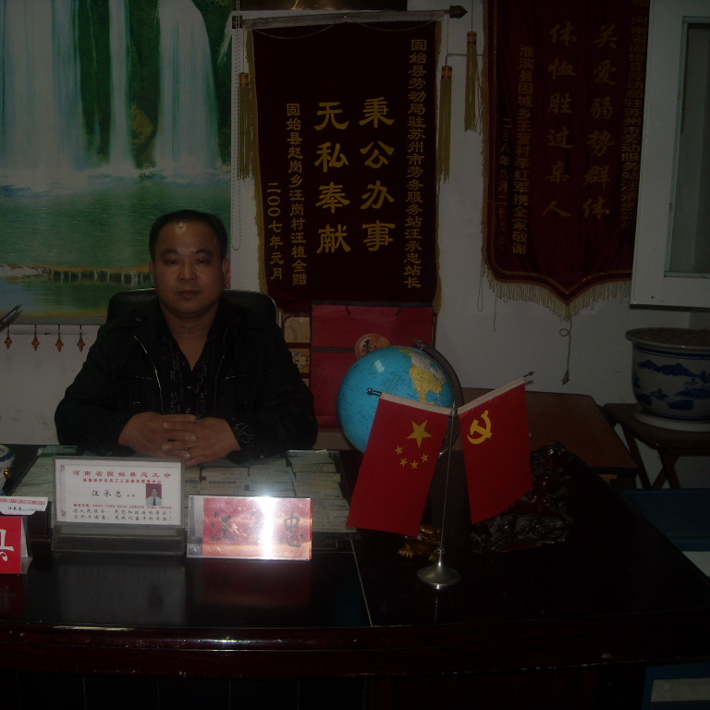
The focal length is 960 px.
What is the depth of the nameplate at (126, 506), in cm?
160.7
